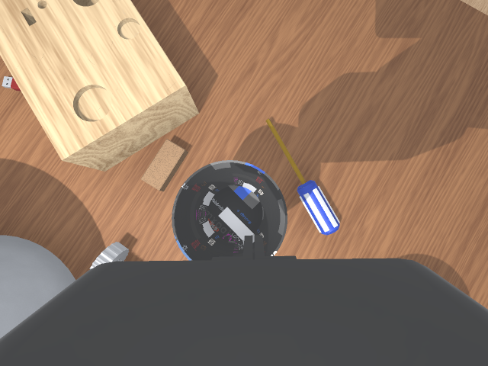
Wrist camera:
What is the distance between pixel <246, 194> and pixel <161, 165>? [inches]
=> 4 in.
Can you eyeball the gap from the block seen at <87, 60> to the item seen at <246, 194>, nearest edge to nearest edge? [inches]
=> 3 in.
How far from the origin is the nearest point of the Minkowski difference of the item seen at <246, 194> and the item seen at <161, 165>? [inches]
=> 2 in.
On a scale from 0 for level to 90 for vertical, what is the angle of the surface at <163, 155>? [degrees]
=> 0 deg.
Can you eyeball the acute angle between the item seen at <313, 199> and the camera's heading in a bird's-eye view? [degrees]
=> 30 deg.
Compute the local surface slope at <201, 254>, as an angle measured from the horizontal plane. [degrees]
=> 87 deg.
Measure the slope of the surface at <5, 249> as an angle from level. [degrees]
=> 89 deg.
